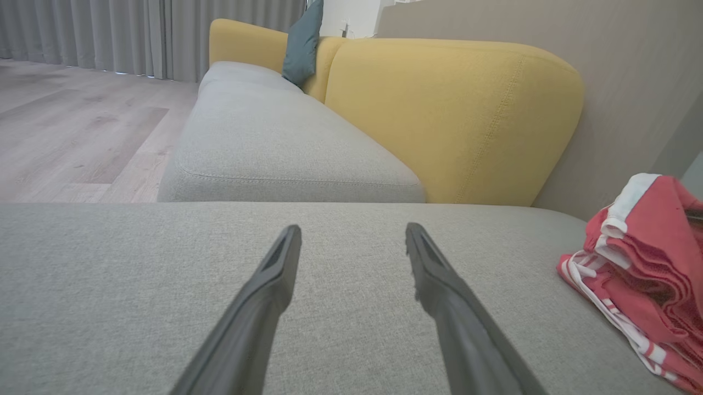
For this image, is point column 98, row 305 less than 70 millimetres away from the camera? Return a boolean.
False

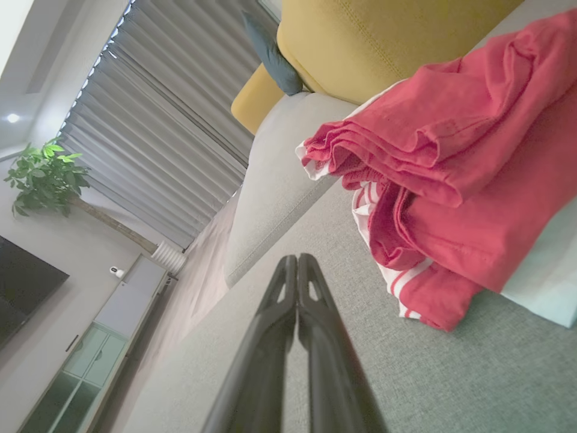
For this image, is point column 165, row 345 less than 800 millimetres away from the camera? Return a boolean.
False

